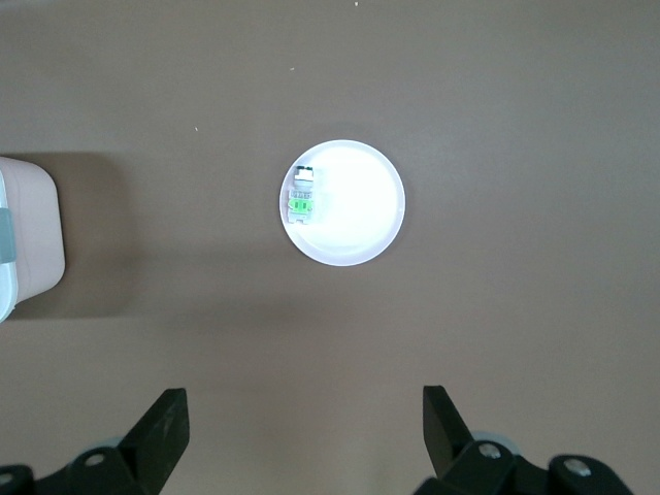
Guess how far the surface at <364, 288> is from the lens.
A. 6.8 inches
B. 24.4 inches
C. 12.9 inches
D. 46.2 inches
B.
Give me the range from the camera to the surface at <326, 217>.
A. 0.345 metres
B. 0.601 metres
B.
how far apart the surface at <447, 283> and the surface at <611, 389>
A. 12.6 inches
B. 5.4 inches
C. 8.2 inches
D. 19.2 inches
A.
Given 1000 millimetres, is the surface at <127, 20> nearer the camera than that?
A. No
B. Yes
B.
